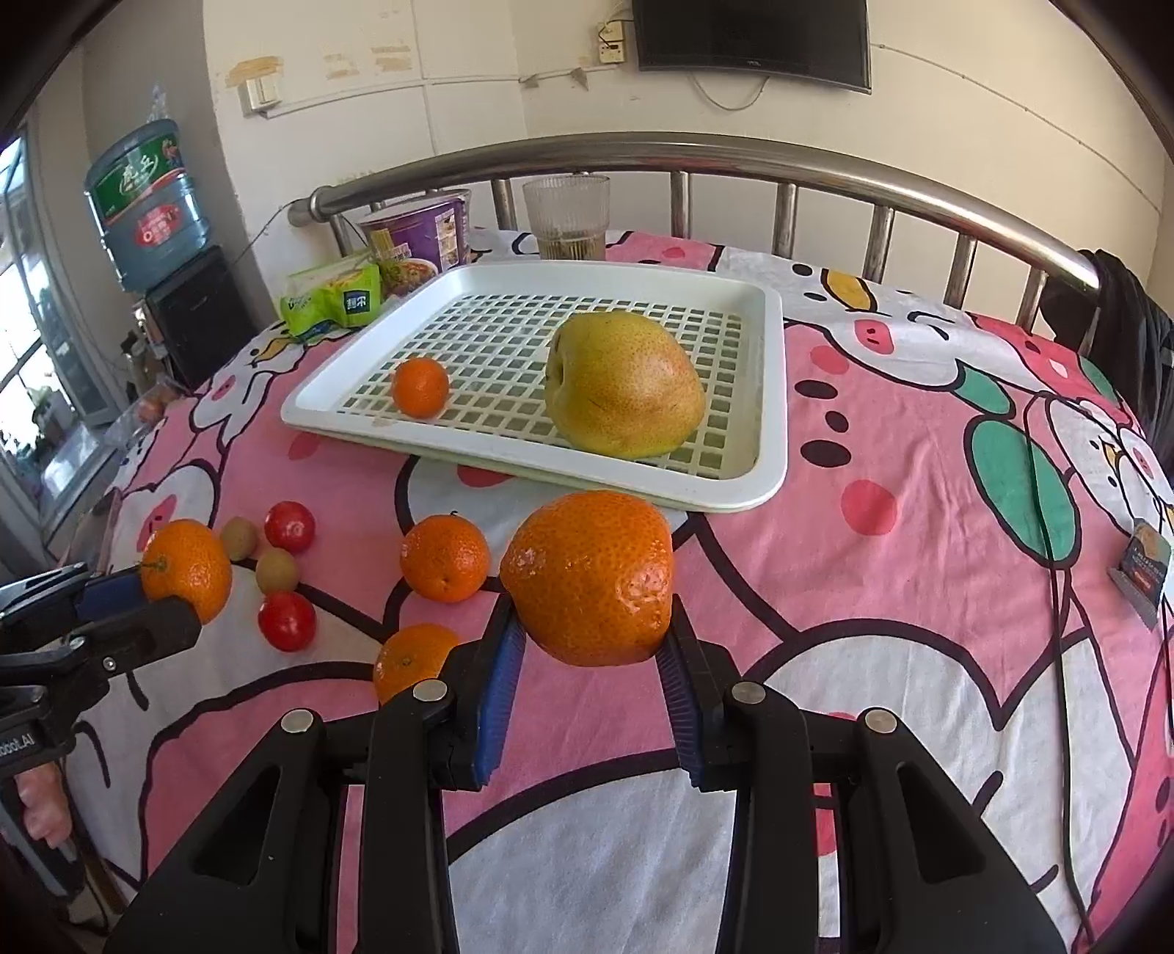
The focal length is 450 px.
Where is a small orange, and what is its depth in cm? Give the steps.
Pixel: (446, 551)
Edge pixels: (445, 514), (445, 602)
Size in pixels = 602 - 514 = 88 px
Real size ≈ 3.7 cm
Distance from the camera = focal length · real size / size in pixels = 450 · 3.7 / 88 = 18.9 cm
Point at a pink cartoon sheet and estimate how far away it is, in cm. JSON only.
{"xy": [890, 577], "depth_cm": 17.8}
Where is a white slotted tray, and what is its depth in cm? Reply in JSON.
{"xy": [486, 319], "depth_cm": 36.6}
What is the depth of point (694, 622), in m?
0.178
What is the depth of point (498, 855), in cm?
11.9
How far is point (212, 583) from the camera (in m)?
0.116
